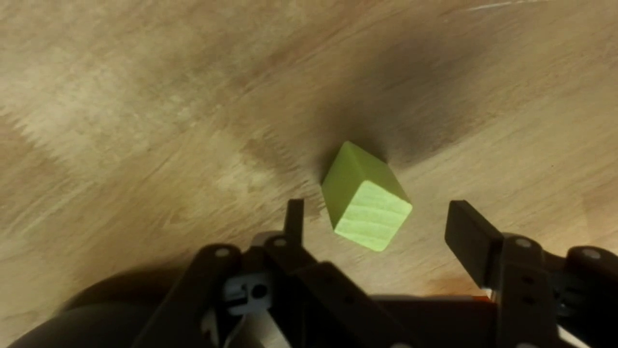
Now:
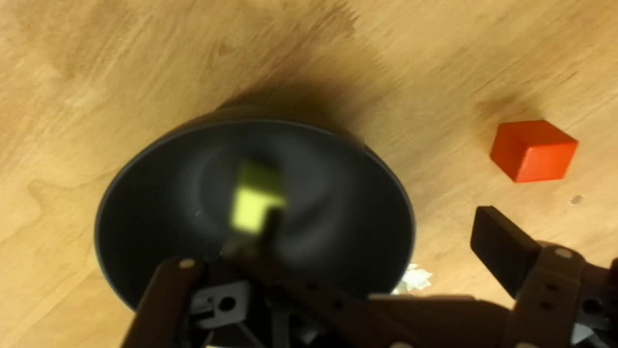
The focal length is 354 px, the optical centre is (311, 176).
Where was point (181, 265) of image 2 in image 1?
on the gripper
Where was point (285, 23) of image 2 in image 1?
[249, 203]
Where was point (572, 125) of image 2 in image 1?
hidden
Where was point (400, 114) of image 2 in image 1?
hidden
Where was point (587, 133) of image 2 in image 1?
hidden
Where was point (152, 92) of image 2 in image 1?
[84, 248]
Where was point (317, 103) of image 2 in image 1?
hidden
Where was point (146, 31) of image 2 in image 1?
[87, 195]
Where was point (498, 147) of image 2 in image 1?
hidden
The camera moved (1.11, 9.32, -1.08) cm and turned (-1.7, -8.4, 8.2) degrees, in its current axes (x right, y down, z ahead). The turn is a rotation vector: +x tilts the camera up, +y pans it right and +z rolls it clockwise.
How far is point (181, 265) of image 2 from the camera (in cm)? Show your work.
Match in image 1: it moves with the camera, so can't triangulate
Estimated depth ≈ 10.6 cm
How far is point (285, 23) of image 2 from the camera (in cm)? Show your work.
Match in image 1: (249, 203)
Lens distortion: small
Without the rotation = (249, 203) rotated by (1.7, 8.4, -8.2) degrees = (305, 197)
Shift in y = 197 - 23 = 174 px
Pixels from centre = 197 - 176 = 21 px
Depth = (focal length · move down - pixels from centre · move ahead) / shift = (354 · 9.32 - 21 · (-1.08)) / 174 = (3299.28 - (-22.68)) / 174 = 3321.96 / 174 = 19.1 cm
